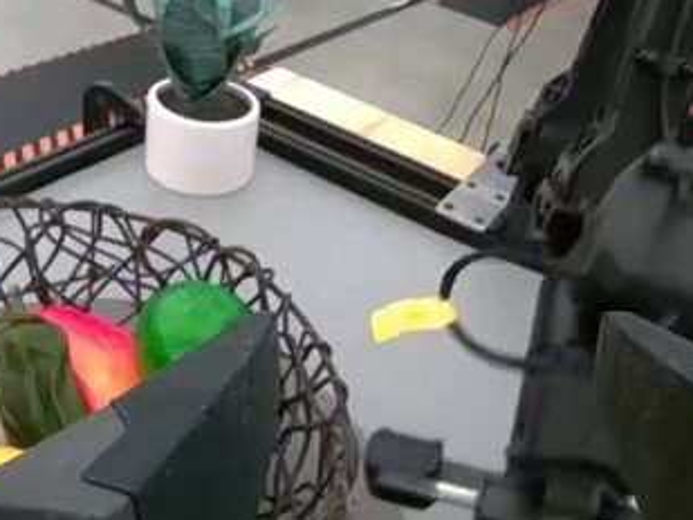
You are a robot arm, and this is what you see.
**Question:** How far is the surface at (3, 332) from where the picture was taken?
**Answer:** 36.4 cm

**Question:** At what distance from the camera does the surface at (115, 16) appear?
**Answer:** 318.8 cm

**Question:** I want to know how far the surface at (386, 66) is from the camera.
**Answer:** 327.9 cm

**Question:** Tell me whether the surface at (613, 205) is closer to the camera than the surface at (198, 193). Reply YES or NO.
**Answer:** YES

